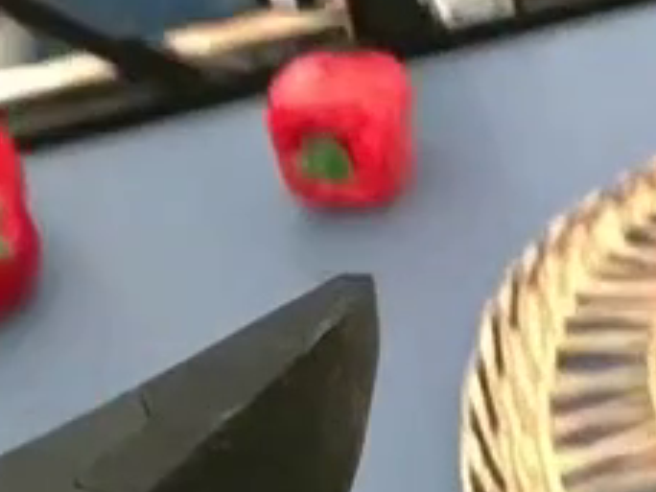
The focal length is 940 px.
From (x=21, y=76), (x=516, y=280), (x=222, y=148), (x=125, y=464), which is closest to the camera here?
(x=125, y=464)

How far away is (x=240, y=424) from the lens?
7.7 cm

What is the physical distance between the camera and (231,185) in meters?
0.523

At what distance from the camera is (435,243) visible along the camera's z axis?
16.57 inches

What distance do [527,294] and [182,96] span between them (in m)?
0.328

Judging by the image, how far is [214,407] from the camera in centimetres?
7.7

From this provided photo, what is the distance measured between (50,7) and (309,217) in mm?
237

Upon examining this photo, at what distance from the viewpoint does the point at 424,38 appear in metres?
0.598

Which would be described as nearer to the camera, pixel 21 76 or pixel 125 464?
pixel 125 464

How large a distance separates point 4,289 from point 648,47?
358 millimetres

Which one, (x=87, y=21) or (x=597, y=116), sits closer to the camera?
(x=597, y=116)

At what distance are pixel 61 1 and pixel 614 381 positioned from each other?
0.431 metres

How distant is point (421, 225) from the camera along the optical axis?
1.431 ft

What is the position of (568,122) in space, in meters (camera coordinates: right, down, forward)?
(0.126, -0.064, 0.478)

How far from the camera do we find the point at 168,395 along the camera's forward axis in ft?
0.261

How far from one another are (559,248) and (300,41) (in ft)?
1.028

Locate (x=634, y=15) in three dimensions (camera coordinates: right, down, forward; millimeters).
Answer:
(196, -149, 572)

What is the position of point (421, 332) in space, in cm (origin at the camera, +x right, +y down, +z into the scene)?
(3.7, 3.4, 37.1)

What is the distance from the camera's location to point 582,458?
28.9 centimetres

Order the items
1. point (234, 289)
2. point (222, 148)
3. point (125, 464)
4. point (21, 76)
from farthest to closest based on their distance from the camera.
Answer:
point (21, 76) > point (222, 148) > point (234, 289) > point (125, 464)

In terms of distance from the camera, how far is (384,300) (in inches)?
15.56

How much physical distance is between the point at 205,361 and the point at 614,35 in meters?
0.523

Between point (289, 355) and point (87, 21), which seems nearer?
point (289, 355)
